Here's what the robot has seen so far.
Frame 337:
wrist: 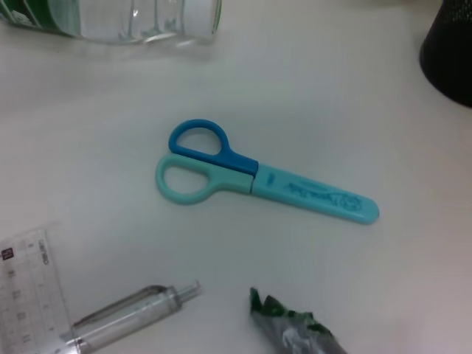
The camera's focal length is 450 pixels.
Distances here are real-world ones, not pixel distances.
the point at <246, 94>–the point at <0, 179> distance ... 15.1 cm
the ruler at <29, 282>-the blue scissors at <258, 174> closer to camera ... The ruler
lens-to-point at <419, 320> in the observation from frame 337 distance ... 21.5 cm
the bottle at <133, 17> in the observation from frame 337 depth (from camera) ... 29.3 cm
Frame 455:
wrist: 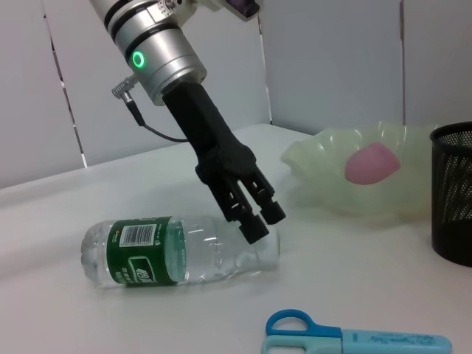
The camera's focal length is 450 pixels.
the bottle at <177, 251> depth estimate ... 39.6 cm
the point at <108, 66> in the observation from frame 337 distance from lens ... 29.5 cm
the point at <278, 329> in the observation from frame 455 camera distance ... 32.6 cm
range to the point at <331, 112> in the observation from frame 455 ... 78.0 cm
